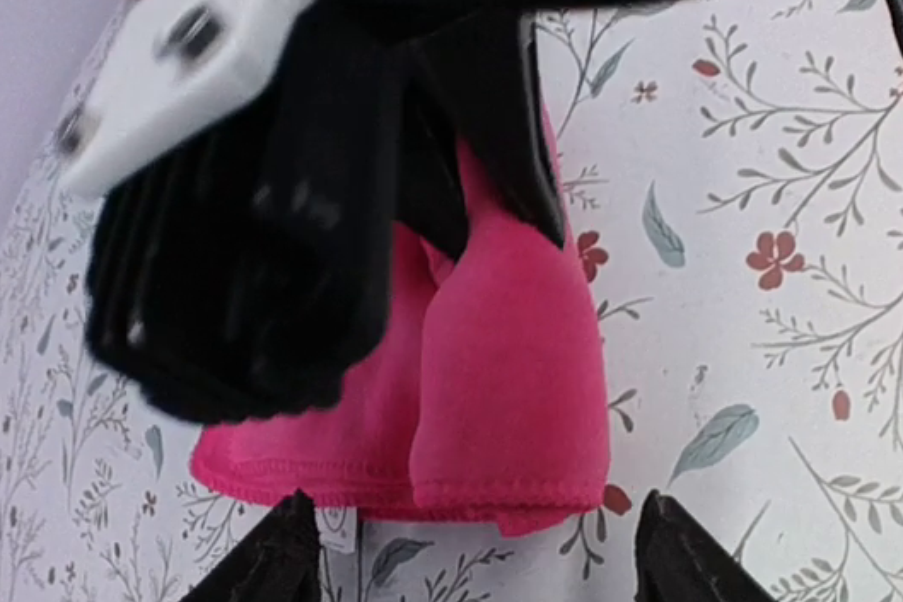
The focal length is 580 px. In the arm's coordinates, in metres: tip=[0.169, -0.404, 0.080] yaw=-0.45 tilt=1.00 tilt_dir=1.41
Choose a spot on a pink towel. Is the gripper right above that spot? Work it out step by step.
Pink towel: at (471, 420)
Spot straight below the gripper: (544, 524)
Offset right in the image ~ -0.011 m
Offset up in the image ~ 0.023 m
Image right, in the arm's axes = (cos(yaw), sin(yaw)) = (cos(-0.45), sin(-0.45)) = (0.900, -0.435)
Image up, in the arm's axes = (-sin(yaw), cos(yaw)) = (0.435, 0.900)
Move = offset right * image right + offset up * image up = -0.011 * (0.900, -0.435) + 0.023 * (0.435, 0.900) = (0.000, 0.025) m
Goal = tip + move = (0.169, -0.404) + (0.000, 0.025) = (0.169, -0.379) m
Distance to move = sqrt(0.000**2 + 0.025**2) = 0.025 m
Lined up (within 0.02 m)? 0.025 >= 0.02, so no
